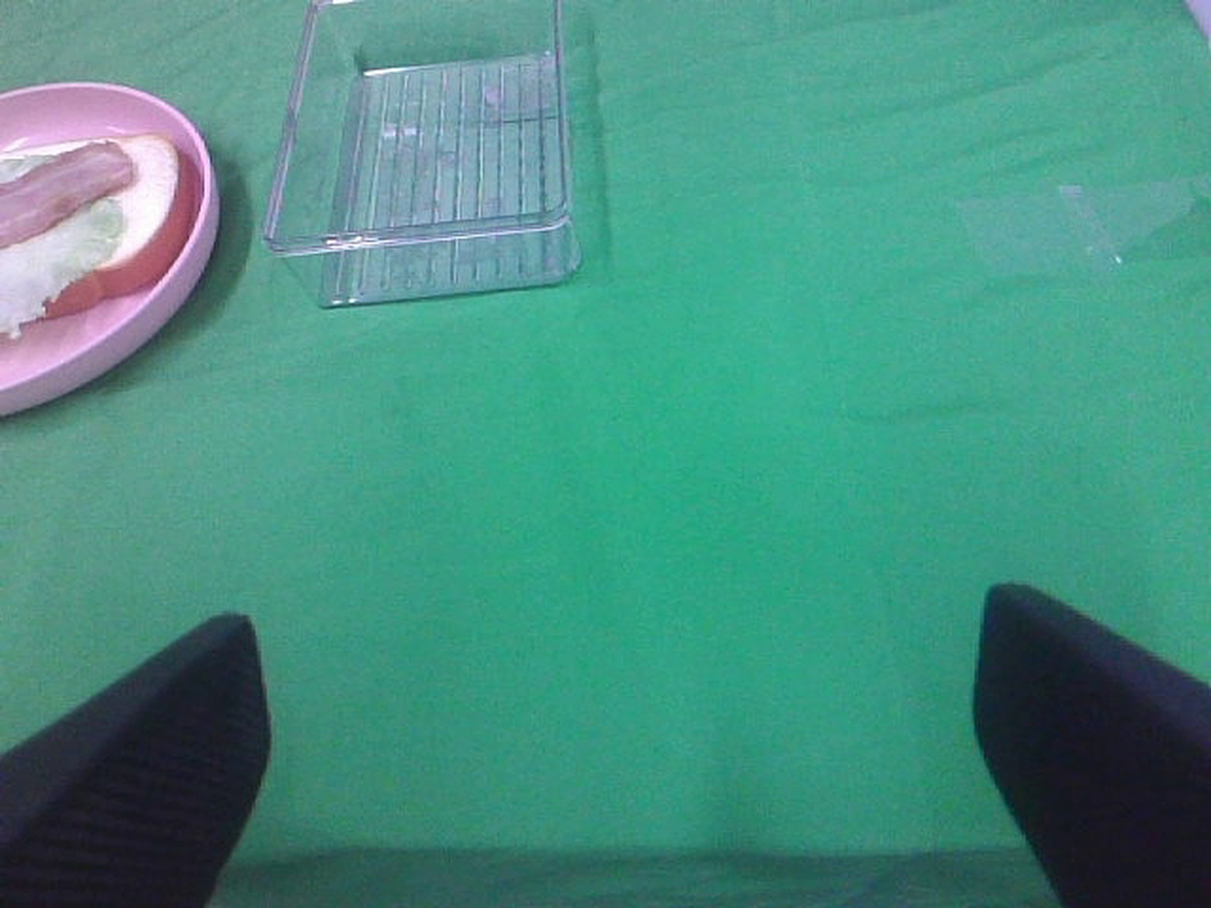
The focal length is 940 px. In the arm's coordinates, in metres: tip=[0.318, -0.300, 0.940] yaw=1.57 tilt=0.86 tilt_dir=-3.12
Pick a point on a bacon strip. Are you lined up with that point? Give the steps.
Bacon strip: at (89, 171)
Where the gripper would land, going straight down: (608, 829)
Error right in the picture ≈ -0.244 m
Error up in the picture ≈ 0.292 m
Picture right, in the arm's axes = (cos(yaw), sin(yaw)) = (cos(1.57), sin(1.57)) = (0.001, 1.000)
Picture up, in the arm's axes = (-sin(yaw), cos(yaw)) = (-1.000, 0.001)
Move = error right · picture right + error up · picture up = -0.244 · (0.001, 1.000) + 0.292 · (-1.000, 0.001) = (-0.292, -0.244) m
New position = tip + move = (0.318, -0.300) + (-0.292, -0.244) = (0.026, -0.544) m
Distance to move = √((-0.292)² + (-0.244)²) = 0.381 m
Lined up (within 0.02 m)? 0.381 ≥ 0.02, so no
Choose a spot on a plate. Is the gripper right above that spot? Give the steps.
Plate: at (57, 354)
Where the gripper would land, going straight down: (608, 829)
Error right in the picture ≈ -0.243 m
Error up in the picture ≈ 0.200 m
Picture right, in the arm's axes = (cos(yaw), sin(yaw)) = (cos(1.57), sin(1.57)) = (0.001, 1.000)
Picture up, in the arm's axes = (-sin(yaw), cos(yaw)) = (-1.000, 0.001)
Move = error right · picture right + error up · picture up = -0.243 · (0.001, 1.000) + 0.200 · (-1.000, 0.001) = (-0.200, -0.243) m
New position = tip + move = (0.318, -0.300) + (-0.200, -0.243) = (0.118, -0.543) m
Distance to move = √((-0.200)² + (-0.243)²) = 0.315 m
Lined up (within 0.02 m)? 0.315 ≥ 0.02, so no
